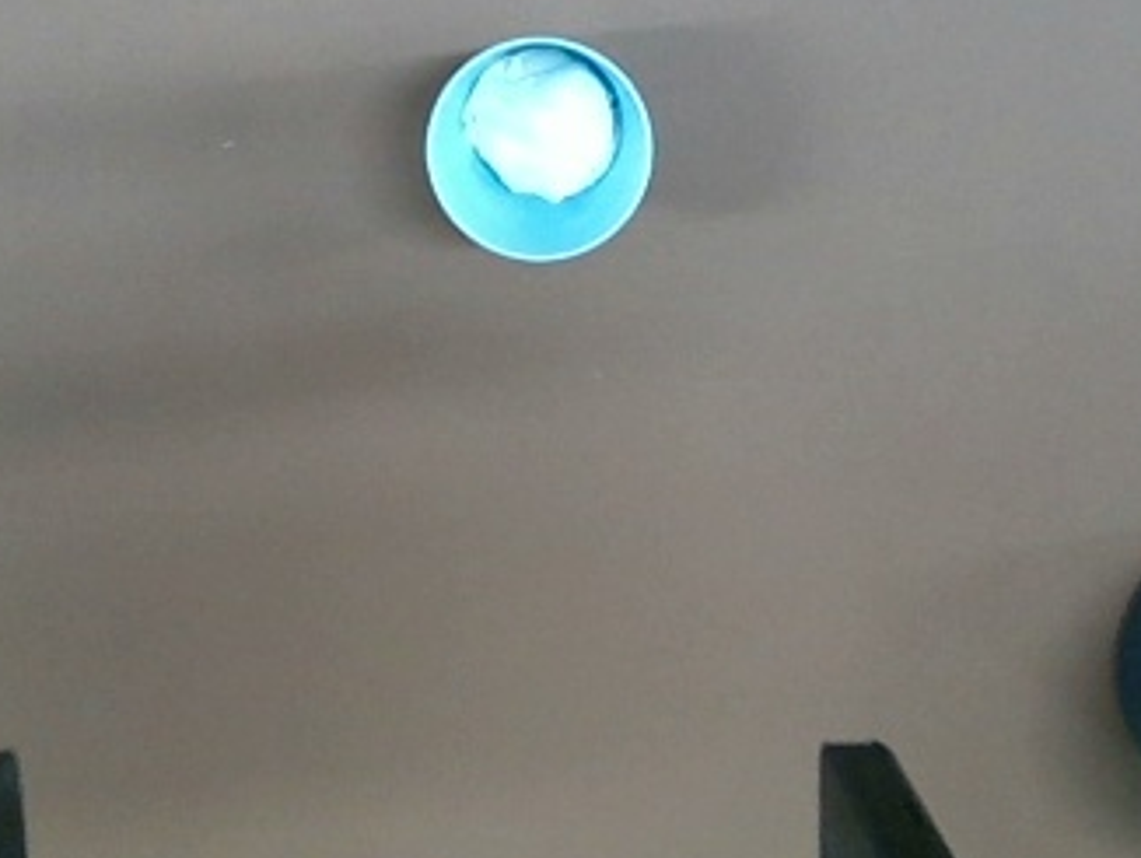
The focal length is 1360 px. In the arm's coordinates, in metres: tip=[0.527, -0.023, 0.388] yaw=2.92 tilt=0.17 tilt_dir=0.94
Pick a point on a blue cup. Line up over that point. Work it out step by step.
Blue cup: at (526, 229)
Spot straight below the gripper: (542, 168)
Gap right in the picture: about -0.005 m
Gap up in the picture: about -0.022 m
Picture right, in the arm's axes = (cos(yaw), sin(yaw)) = (cos(2.92), sin(2.92)) = (-0.976, 0.220)
Picture up, in the arm's axes = (-sin(yaw), cos(yaw)) = (-0.220, -0.976)
Move = gap right * picture right + gap up * picture up = -0.005 * (-0.976, 0.220) + (-0.022) * (-0.220, -0.976) = (0.010, 0.020) m
Target = tip + move = (0.527, -0.023) + (0.010, 0.020) = (0.537, -0.003) m
Length of the move = sqrt(0.010^2 + 0.020^2) = 0.022 m
Already lined up (within 0.02 m)? 0.022 >= 0.02, so no
